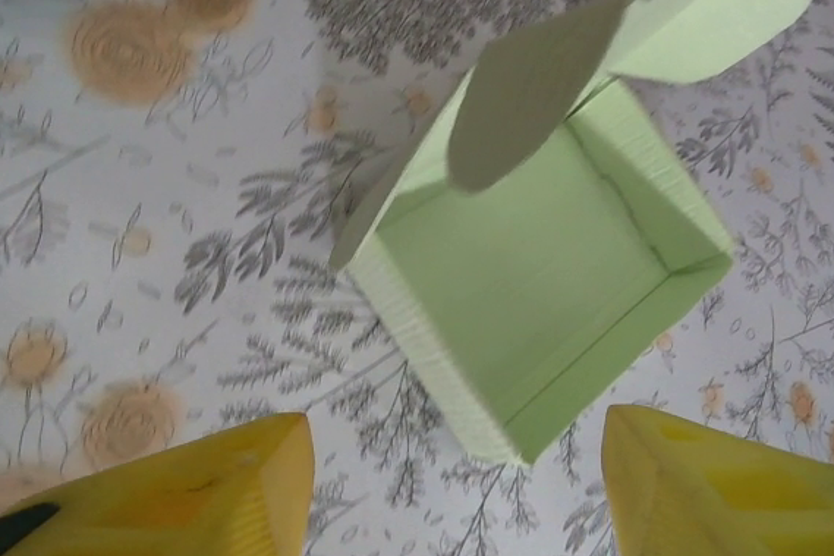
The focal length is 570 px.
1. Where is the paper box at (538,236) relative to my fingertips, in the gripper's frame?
Right: 41 mm / down: 52 mm / forward: 178 mm
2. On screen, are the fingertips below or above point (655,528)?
Above
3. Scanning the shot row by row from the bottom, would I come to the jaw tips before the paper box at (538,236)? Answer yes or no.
Yes
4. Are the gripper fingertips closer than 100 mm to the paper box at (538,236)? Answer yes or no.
No
